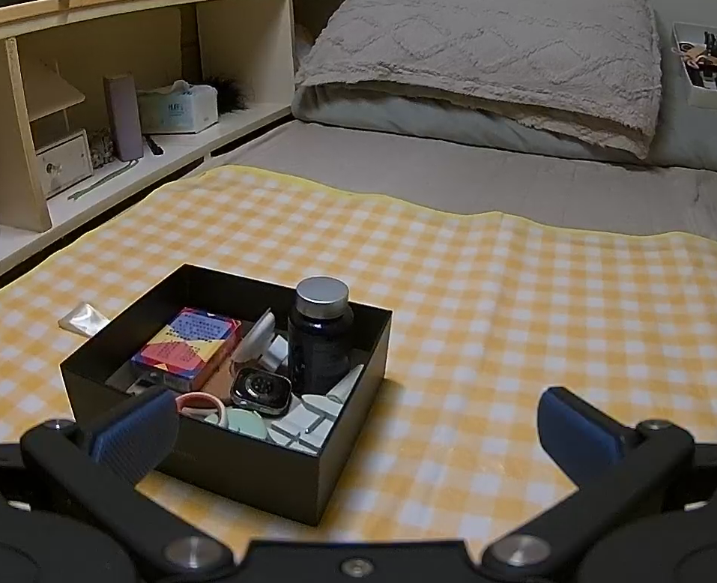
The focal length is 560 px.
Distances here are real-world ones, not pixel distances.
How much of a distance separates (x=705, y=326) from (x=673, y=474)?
0.53m

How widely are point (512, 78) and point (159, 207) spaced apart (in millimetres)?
657

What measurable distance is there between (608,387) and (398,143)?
2.308ft

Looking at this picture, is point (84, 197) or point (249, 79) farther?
point (249, 79)

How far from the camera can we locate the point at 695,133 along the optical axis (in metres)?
0.89

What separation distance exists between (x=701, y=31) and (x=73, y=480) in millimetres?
1376

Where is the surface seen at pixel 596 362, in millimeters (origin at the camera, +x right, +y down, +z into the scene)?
(221, 68, 482)

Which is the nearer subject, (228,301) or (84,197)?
(228,301)

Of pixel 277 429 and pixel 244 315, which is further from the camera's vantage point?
pixel 244 315

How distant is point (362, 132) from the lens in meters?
1.08

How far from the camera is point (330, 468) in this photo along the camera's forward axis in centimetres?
33.6

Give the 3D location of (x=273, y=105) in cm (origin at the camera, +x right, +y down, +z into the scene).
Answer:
(-18.5, -40.3, 115.4)

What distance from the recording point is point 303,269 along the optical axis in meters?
0.64

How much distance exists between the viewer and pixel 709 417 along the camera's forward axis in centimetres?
39.6

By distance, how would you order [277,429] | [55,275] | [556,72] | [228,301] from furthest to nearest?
1. [556,72]
2. [55,275]
3. [228,301]
4. [277,429]

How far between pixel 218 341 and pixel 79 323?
15.5 cm

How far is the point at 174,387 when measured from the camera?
0.43 m

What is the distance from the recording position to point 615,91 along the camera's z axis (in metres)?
0.86

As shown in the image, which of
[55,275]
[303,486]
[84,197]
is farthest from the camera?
[84,197]

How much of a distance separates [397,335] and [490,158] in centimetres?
57.6

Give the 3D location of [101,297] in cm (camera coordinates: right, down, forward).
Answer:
(-27.3, 0.9, 54.7)

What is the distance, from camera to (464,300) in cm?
58.6

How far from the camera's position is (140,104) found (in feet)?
3.19
